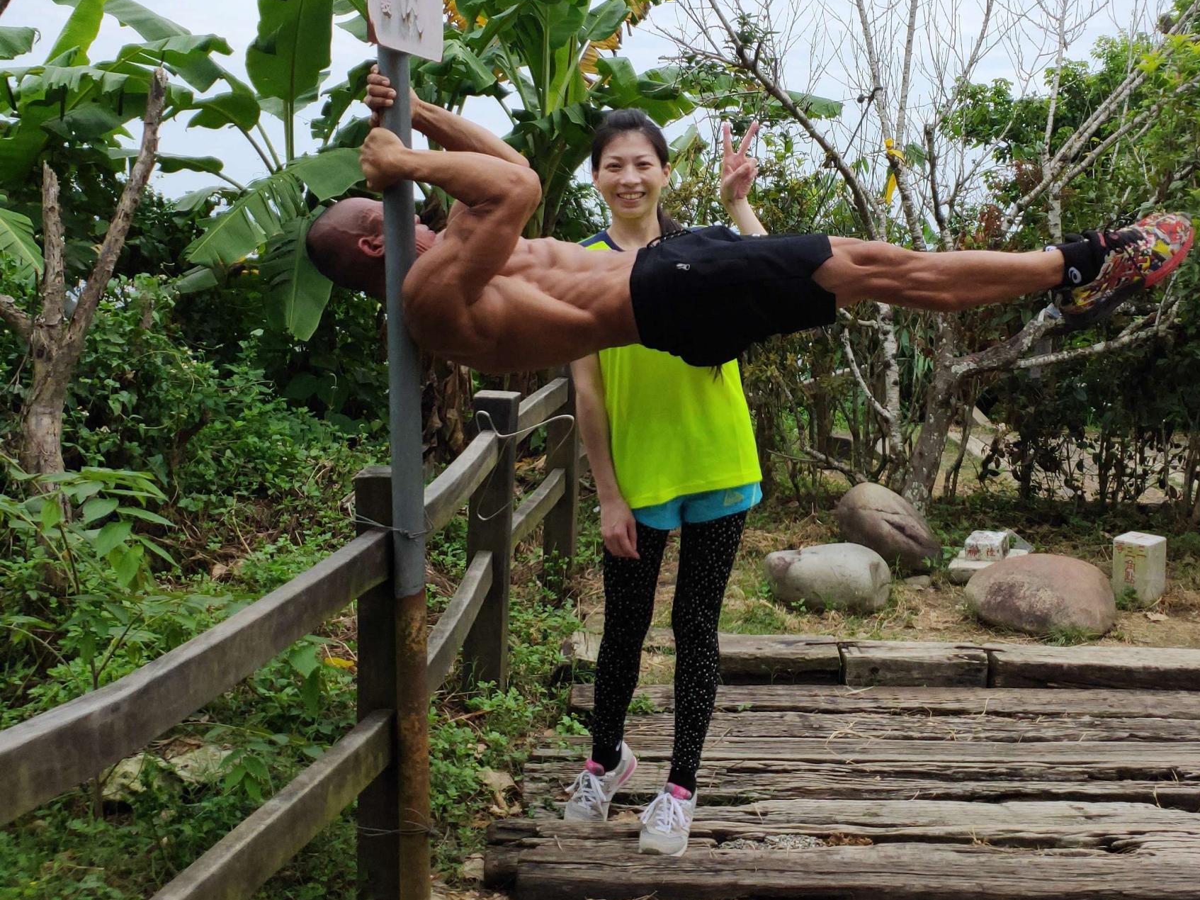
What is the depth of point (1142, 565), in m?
6.480
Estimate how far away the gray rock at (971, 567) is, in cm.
672.3
